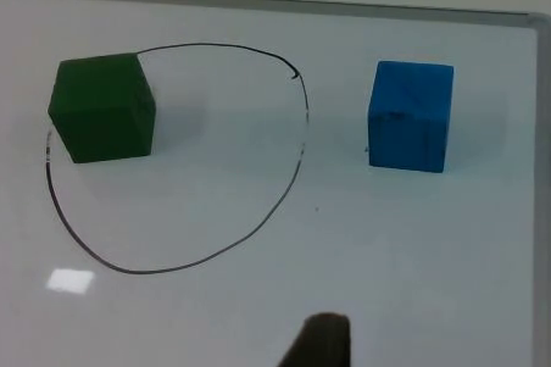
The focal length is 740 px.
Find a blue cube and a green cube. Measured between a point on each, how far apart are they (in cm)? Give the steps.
Blue cube: at (410, 115), depth ≈ 44.2 cm
Green cube: at (103, 107), depth ≈ 45.7 cm
Gap in the image plane ≈ 18.7 cm
Depth gap = 45.7 − 44.2 = 1.5 cm
Total distance = √(gap in the image plane² + depth gap²) = √(18.7² + 1.5²) = 18.8 cm
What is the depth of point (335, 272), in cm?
43.0
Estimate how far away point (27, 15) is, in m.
0.603
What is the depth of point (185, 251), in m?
0.445
